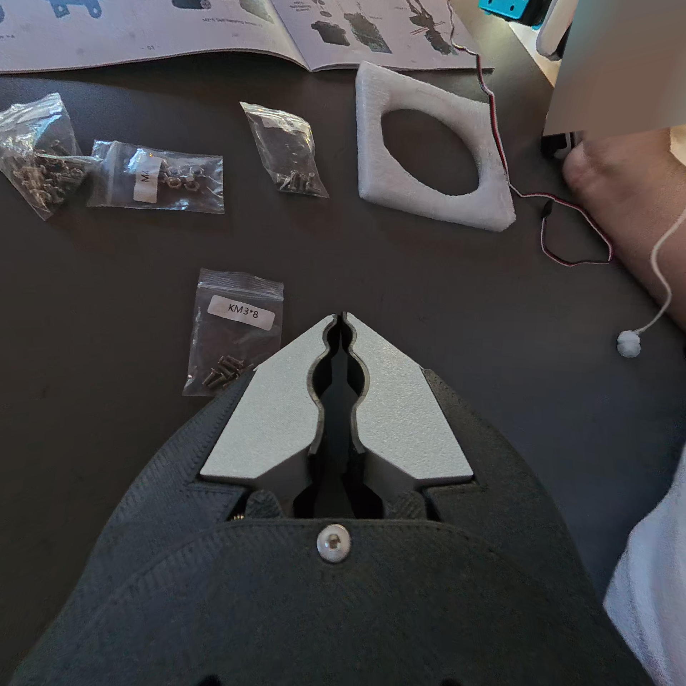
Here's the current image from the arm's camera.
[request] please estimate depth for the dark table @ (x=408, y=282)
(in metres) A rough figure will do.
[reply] Somewhere near 0.18 m.
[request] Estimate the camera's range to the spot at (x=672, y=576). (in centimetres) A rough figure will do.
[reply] Approximately 16 cm.
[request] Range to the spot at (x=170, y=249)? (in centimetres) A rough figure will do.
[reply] 14 cm or so.
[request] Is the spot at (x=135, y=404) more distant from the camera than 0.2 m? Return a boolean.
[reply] False
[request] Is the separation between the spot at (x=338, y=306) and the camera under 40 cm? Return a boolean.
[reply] True
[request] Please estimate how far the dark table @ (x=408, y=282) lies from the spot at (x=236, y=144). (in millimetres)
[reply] Close to 131 mm.
